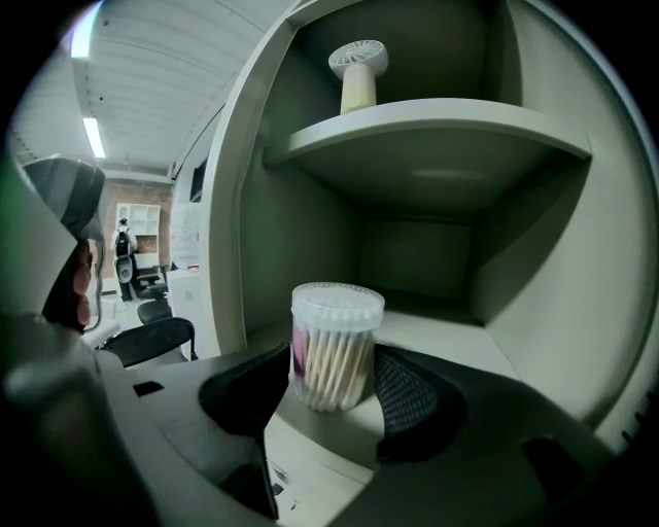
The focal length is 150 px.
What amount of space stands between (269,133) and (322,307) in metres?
0.19

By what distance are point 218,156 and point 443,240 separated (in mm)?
462

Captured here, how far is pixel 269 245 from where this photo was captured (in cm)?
17.3

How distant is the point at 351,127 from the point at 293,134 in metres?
0.06

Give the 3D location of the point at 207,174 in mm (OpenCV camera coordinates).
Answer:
(-95, -69, 91)

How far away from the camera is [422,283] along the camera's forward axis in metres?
0.39

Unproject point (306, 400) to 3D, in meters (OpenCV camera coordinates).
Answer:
(-0.016, 0.088, 0.080)

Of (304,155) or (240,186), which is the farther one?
(304,155)

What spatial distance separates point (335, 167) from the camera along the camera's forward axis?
17.8 centimetres

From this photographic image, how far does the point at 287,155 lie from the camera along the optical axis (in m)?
0.13

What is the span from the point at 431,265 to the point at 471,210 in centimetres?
17.1

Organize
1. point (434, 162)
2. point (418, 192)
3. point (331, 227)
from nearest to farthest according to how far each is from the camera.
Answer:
point (434, 162) → point (418, 192) → point (331, 227)

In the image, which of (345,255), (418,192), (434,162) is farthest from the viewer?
(345,255)

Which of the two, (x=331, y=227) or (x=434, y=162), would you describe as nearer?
(x=434, y=162)

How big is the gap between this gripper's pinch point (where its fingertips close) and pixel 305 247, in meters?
0.15

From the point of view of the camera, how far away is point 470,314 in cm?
24.2

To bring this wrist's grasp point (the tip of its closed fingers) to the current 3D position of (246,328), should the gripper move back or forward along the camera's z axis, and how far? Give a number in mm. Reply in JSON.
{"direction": "forward", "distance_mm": 52}

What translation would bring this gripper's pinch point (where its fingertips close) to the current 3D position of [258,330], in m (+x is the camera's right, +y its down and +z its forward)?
(-0.081, 0.028, 0.065)

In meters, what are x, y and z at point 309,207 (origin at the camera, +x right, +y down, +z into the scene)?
(-0.033, -0.086, 0.225)

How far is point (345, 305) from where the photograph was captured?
0.260 ft

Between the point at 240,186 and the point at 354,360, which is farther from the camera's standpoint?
the point at 240,186

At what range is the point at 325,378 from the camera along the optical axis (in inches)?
2.99

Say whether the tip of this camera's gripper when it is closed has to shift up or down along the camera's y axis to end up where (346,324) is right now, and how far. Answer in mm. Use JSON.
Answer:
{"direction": "up", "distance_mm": 24}

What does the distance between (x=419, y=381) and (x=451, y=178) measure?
0.22 meters

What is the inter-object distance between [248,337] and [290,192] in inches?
7.17

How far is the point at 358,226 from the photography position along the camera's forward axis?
41.7 centimetres

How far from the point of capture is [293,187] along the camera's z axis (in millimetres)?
190
